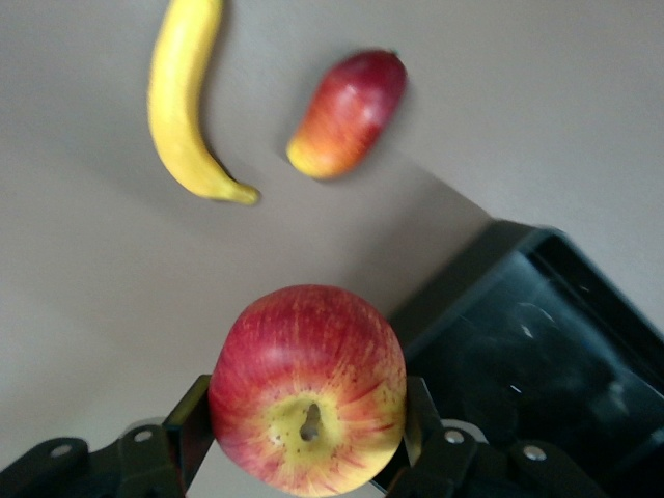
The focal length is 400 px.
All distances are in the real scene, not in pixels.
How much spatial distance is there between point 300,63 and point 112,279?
293 millimetres

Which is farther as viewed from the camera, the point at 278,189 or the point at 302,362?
the point at 278,189

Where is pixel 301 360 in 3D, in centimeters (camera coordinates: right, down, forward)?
(-1.1, 3.5, 13.0)

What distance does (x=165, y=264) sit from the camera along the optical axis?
0.42 m

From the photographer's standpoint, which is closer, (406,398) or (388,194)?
(406,398)

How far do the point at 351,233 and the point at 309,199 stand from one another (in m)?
0.05

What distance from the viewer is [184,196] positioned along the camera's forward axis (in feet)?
1.31

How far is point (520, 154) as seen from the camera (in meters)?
0.38

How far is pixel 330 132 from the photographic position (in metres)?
0.33

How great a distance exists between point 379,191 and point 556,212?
17.4 centimetres

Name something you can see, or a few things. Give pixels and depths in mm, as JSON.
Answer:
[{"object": "apple", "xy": [308, 388], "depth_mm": 130}]

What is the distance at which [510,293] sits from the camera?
1.323ft

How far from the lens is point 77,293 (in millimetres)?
430

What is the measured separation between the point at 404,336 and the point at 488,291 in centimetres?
12.0

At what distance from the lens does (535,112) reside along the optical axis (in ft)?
1.20

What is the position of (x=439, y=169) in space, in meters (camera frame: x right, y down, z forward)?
(0.099, -0.080, 0.382)

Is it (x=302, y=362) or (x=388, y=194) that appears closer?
(x=302, y=362)

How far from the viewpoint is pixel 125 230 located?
410mm
